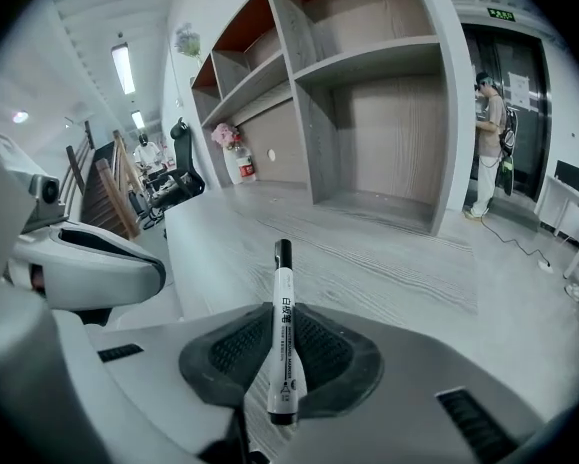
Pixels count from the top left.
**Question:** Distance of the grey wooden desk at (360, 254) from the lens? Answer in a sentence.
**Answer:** That's 19.2 cm.

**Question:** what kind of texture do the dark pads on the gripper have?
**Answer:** they have a bumpy, grid-like texture on their inner faces.

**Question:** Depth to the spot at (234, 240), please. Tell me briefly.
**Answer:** 27.7 cm, roughly.

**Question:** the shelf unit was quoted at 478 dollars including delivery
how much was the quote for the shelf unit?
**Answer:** 478 dollars

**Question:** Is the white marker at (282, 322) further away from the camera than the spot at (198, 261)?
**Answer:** nope

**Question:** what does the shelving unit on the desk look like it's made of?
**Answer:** wood or wood-look board

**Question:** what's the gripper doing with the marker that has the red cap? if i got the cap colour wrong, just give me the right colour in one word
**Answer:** black

